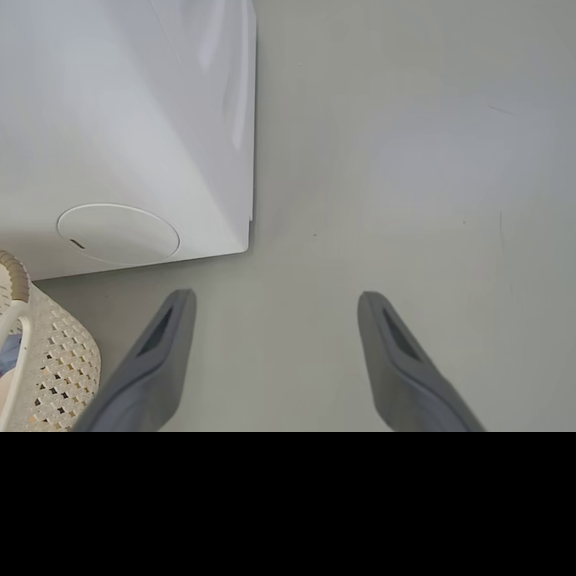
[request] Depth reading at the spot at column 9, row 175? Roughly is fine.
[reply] 278 mm
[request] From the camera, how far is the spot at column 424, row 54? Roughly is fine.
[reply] 509 mm
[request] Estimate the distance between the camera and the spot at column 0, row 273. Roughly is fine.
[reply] 318 mm
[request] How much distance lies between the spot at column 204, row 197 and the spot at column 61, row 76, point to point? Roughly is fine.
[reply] 129 mm
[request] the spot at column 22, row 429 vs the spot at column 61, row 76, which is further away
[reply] The spot at column 22, row 429
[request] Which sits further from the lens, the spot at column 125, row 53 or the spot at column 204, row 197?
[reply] The spot at column 204, row 197
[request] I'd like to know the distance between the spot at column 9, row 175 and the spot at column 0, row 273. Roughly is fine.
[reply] 94 mm
